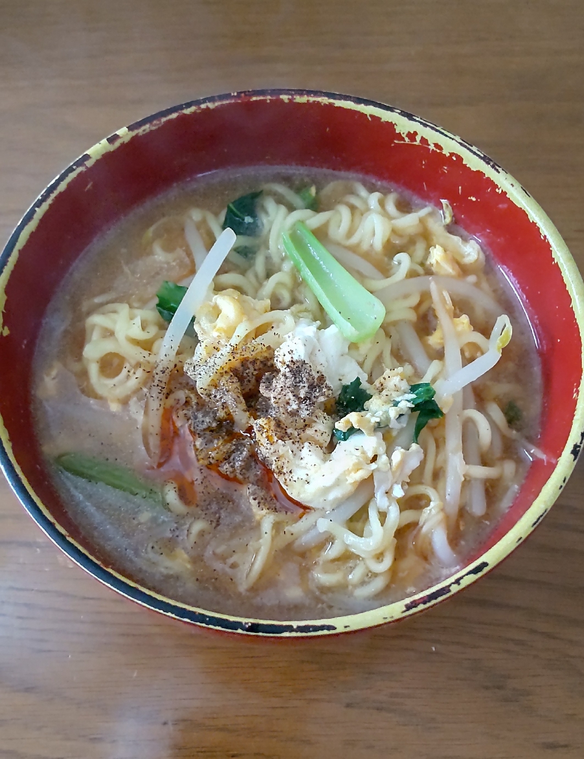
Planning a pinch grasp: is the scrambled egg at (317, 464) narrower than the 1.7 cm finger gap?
No.

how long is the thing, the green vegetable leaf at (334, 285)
4.5 cm.

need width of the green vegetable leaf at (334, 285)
1.3 cm.

